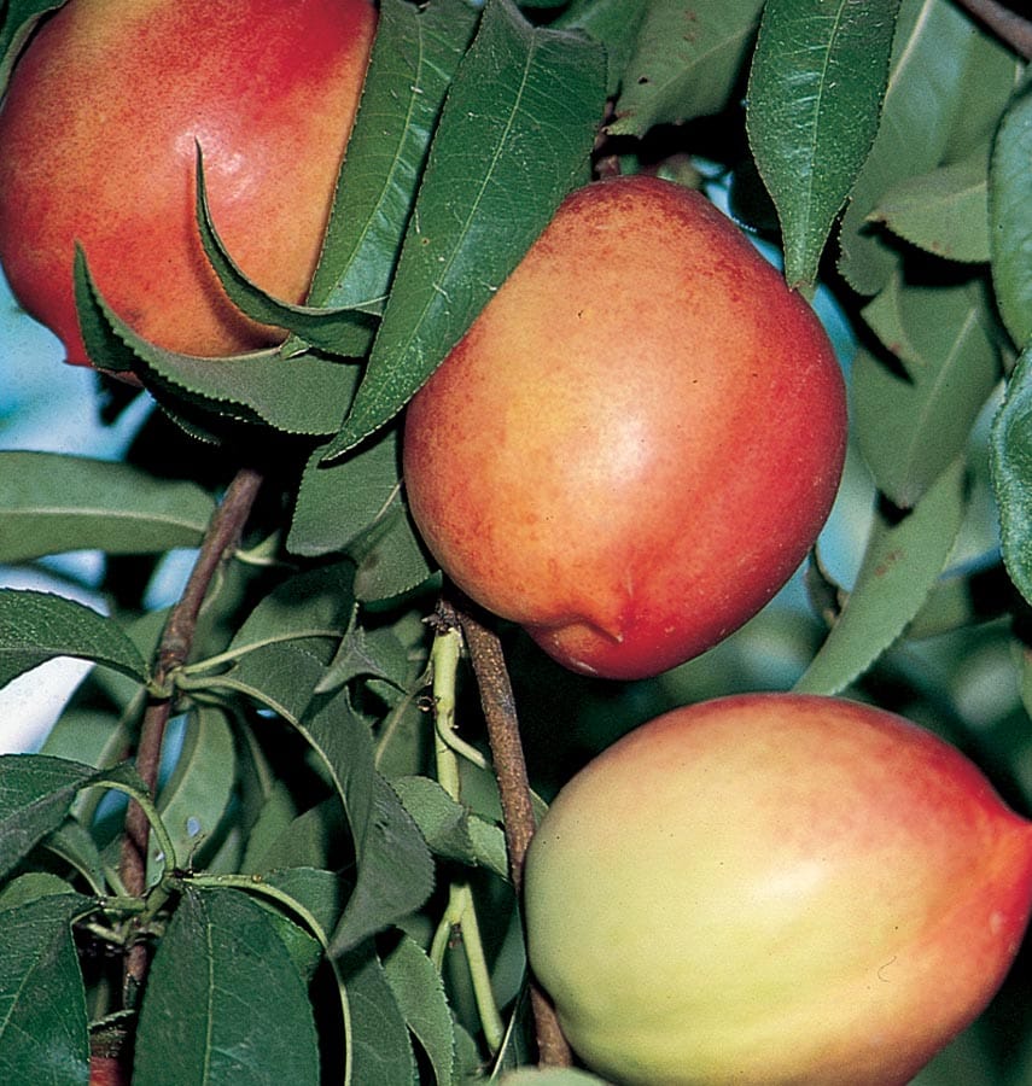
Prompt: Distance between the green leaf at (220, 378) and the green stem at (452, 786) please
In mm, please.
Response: around 79 mm

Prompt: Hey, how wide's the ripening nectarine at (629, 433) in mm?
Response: around 59 mm

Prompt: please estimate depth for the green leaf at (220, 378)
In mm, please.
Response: around 339 mm

